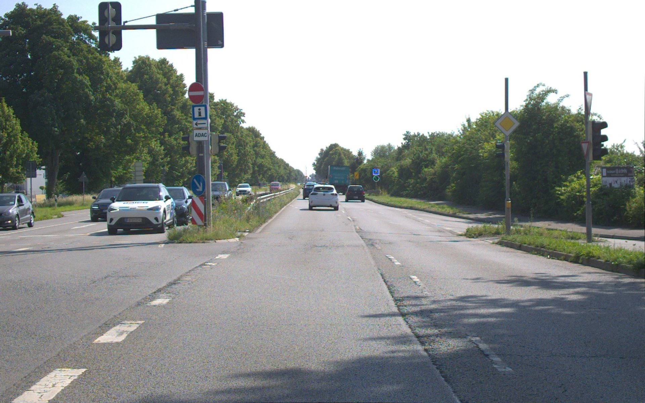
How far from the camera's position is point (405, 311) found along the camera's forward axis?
13243mm

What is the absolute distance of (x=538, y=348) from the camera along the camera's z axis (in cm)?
1021

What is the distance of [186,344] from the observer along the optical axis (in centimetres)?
1065

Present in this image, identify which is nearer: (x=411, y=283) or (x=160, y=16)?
(x=411, y=283)

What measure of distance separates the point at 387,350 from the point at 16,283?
920 centimetres

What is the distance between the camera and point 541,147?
5805 cm

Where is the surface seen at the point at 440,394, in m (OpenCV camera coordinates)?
(0.85, 1.38, 8.12)

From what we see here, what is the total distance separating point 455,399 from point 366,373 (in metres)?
1.25

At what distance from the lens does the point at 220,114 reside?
102 ft

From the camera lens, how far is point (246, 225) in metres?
36.2

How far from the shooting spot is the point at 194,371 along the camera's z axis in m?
9.17

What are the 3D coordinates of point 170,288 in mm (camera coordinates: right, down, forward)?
(-2072, 1256, 15923)

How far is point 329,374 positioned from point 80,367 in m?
2.01

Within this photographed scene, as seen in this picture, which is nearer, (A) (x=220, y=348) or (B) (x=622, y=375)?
(B) (x=622, y=375)

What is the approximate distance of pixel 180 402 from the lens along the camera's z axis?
7.91 metres

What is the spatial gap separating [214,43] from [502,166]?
39723 mm

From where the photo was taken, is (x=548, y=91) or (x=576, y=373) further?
(x=548, y=91)

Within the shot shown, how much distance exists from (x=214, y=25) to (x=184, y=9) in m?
0.95

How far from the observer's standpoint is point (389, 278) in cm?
1757

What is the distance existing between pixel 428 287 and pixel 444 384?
752 centimetres

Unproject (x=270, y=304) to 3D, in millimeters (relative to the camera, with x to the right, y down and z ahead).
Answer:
(-601, 1283, 13936)

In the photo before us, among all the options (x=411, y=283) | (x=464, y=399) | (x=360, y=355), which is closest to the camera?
(x=464, y=399)

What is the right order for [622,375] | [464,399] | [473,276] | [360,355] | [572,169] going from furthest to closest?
[572,169]
[473,276]
[360,355]
[622,375]
[464,399]
